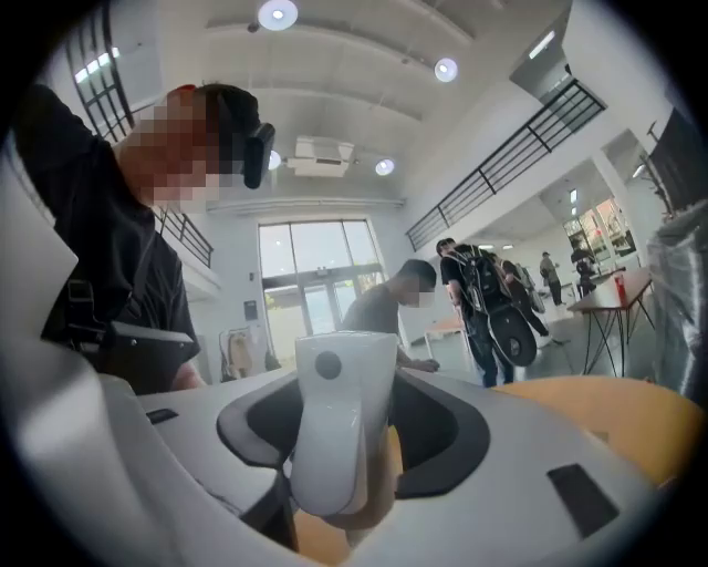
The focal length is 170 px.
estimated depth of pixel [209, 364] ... 3.402 m
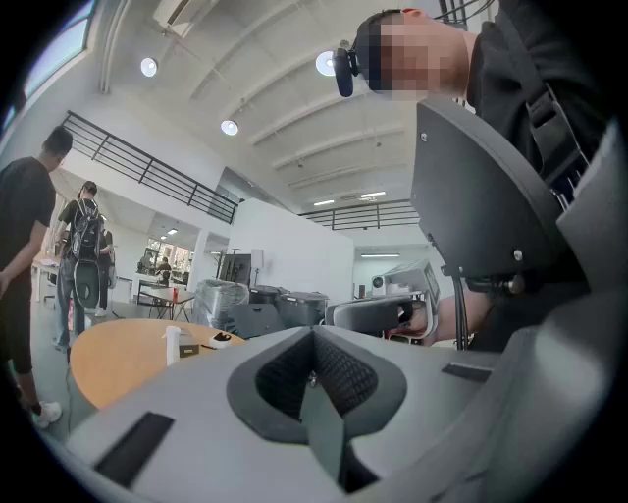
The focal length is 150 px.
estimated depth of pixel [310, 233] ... 3.830 m
